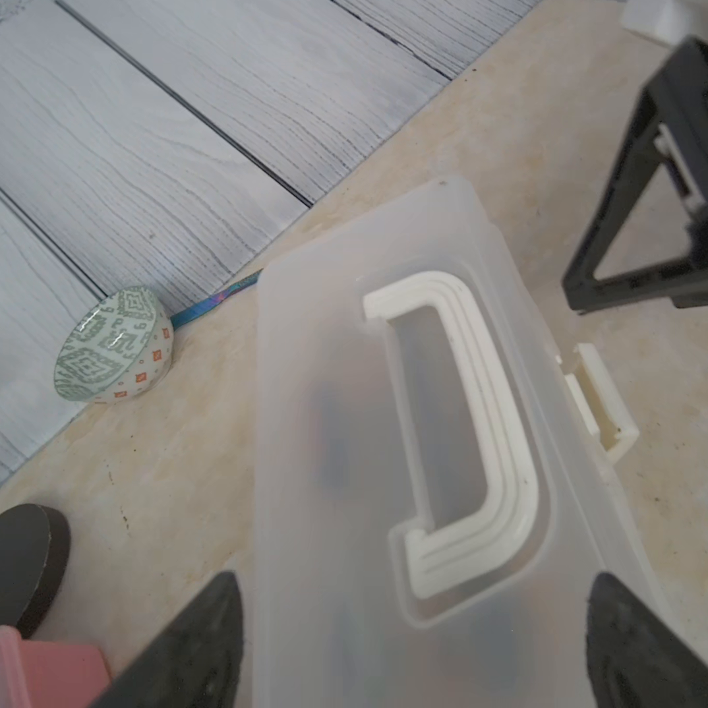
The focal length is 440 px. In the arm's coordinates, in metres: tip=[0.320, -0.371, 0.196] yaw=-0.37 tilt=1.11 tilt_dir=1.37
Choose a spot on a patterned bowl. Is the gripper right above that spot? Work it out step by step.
Patterned bowl: at (115, 354)
Where the gripper would land: (506, 632)
Error right in the image ~ -0.320 m
Error up in the image ~ 0.204 m
Image right, in the arm's axes = (cos(yaw), sin(yaw)) = (cos(-0.37), sin(-0.37)) = (0.932, -0.362)
Image up, in the arm's axes = (-sin(yaw), cos(yaw)) = (0.362, 0.932)
Move = error right * image right + error up * image up = -0.320 * (0.932, -0.362) + 0.204 * (0.362, 0.932) = (-0.224, 0.306) m
Goal = tip + move = (0.320, -0.371) + (-0.224, 0.306) = (0.096, -0.065) m
Distance to move = sqrt((-0.224)**2 + 0.306**2) = 0.379 m
Lined up (within 0.02 m)? 0.379 >= 0.02, so no
